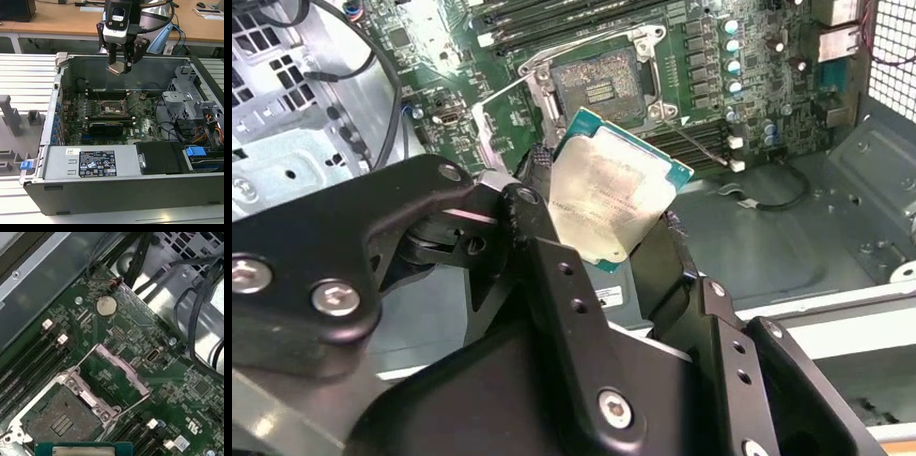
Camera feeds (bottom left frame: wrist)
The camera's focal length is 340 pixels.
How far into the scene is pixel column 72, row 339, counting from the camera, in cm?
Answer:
Looking through the camera, pixel column 72, row 339 is about 33.3 cm away.
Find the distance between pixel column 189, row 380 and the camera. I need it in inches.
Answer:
The camera is separated from pixel column 189, row 380 by 13.5 in.
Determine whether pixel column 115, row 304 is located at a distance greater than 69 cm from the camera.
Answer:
No
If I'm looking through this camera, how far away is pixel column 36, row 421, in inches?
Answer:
In this image, the depth of pixel column 36, row 421 is roughly 12.5 in.
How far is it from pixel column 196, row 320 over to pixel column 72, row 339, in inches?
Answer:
The distance of pixel column 196, row 320 from pixel column 72, row 339 is about 4.6 in.
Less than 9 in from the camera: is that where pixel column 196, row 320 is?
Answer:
No
